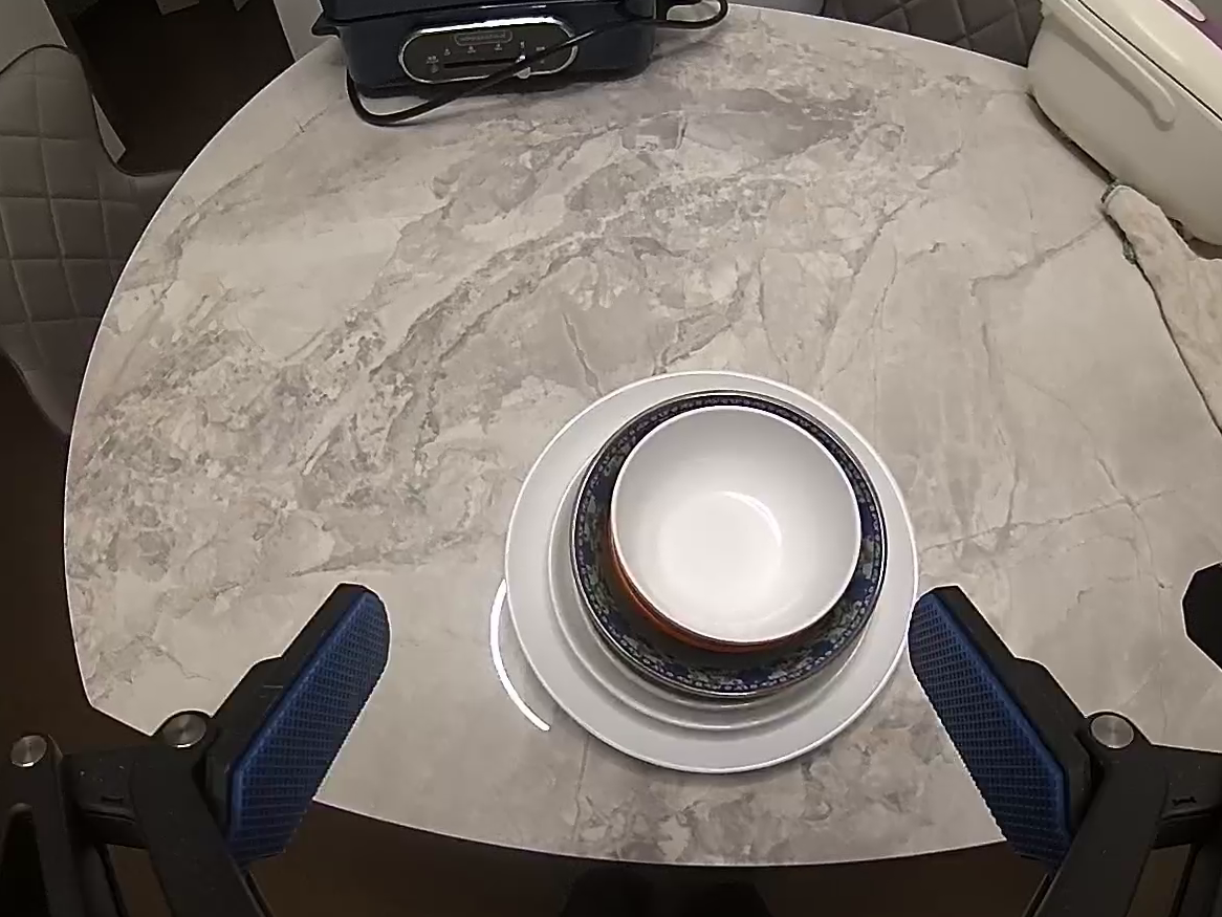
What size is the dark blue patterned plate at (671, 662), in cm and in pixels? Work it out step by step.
Real size ≈ 15.0 cm
Edge pixels: (571, 546), (885, 546)
Apparent size = 885 − 571 = 314 px
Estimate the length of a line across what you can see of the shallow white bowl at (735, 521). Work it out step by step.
Real size ≈ 11.1 cm
Edge pixels: (646, 436), (824, 614)
Apparent size = √((824 − 646)² + (614 − 436)²) = 252 px
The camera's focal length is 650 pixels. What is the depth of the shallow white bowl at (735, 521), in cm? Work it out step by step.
Depth = focal length × real size ÷ apparent size = 650 × 11.1 ÷ 252 = 28.6 cm
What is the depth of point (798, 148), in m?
0.52
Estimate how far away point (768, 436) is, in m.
0.30
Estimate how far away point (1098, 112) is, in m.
0.48
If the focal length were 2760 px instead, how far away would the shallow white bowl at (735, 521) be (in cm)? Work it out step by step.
Depth = focal length × real size ÷ apparent size = 2760 × 11.1 ÷ 252 = 121.6 cm
